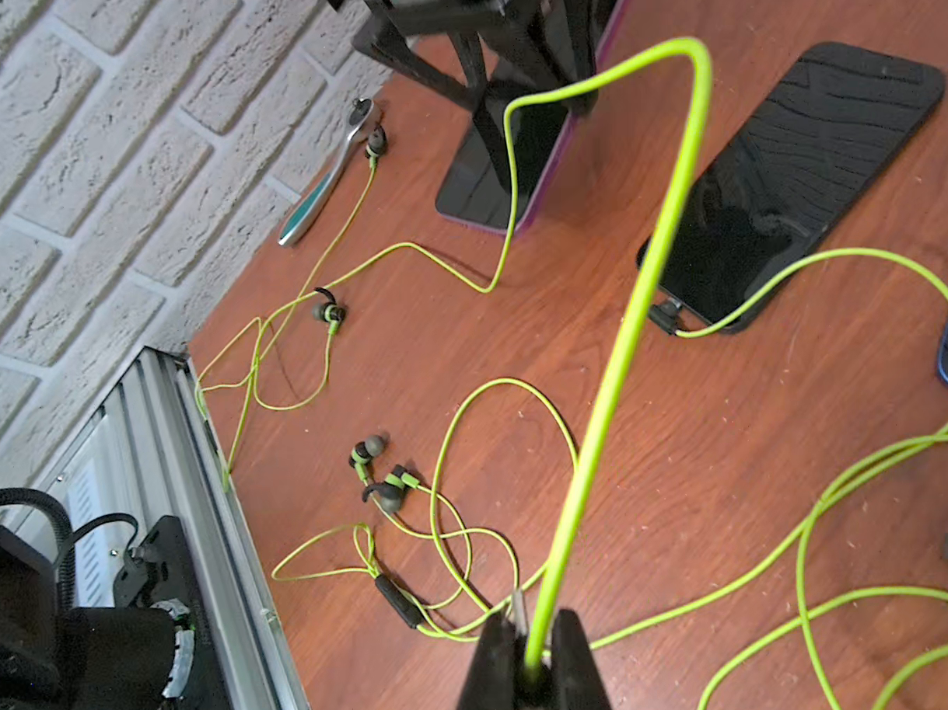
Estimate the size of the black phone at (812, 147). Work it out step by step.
Real size: about 14.7 cm
Endpoints: (680, 306), (889, 56)
Size in pixels = sqrt((889 - 680)^2 + (306 - 56)^2) = 326 px
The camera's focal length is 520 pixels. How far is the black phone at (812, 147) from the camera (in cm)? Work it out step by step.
Depth = focal length * real size / size in pixels = 520 * 14.7 / 326 = 23.4 cm
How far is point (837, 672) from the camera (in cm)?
18.1
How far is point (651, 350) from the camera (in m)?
0.259
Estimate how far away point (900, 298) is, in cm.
21.3
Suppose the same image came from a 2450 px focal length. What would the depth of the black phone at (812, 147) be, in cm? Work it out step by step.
Depth = focal length * real size / size in pixels = 2450 * 14.7 / 326 = 110.5 cm
